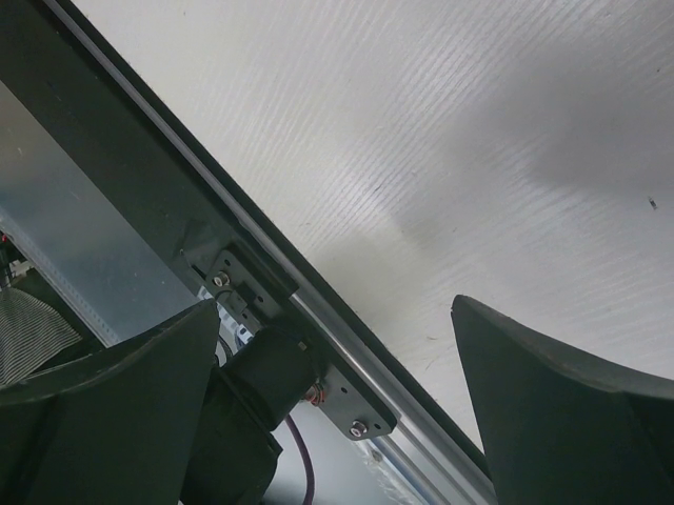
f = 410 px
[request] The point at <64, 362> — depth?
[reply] 0.800 metres.
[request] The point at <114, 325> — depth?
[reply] 0.618 metres.
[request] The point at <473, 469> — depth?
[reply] 0.316 metres.
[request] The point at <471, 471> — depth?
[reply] 0.318 metres.
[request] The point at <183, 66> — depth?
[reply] 0.261 metres.
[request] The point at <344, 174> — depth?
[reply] 0.231 metres.
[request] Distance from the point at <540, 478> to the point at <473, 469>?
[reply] 0.265 metres.
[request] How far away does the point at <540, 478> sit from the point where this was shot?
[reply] 0.086 metres.
